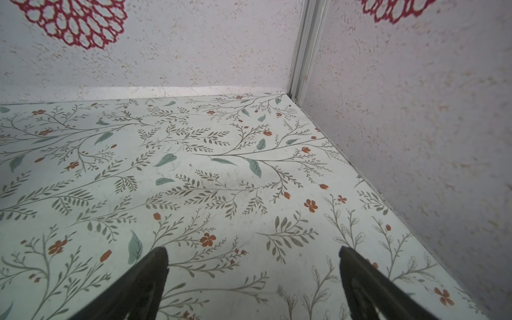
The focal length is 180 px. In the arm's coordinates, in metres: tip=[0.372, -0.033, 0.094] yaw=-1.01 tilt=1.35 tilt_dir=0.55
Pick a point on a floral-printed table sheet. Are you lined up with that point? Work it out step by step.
Floral-printed table sheet: at (217, 178)
Where the gripper would land if lowered straight down: (247, 304)
Gap right in the image ~ -0.043 m
Gap up in the image ~ 0.130 m
Image right, in the arm's axes = (cos(yaw), sin(yaw)) = (cos(-1.01), sin(-1.01)) = (0.532, -0.847)
Image up, in the arm's axes = (-sin(yaw), cos(yaw)) = (0.847, 0.532)
Move = gap right * image right + gap up * image up = -0.043 * (0.532, -0.847) + 0.130 * (0.847, 0.532) = (0.087, 0.106) m
New position = tip + move = (0.372, -0.033) + (0.087, 0.106) = (0.459, 0.073) m
Length of the move = sqrt(0.087**2 + 0.106**2) = 0.137 m
Lined up (within 0.02 m)? 0.137 >= 0.02, so no
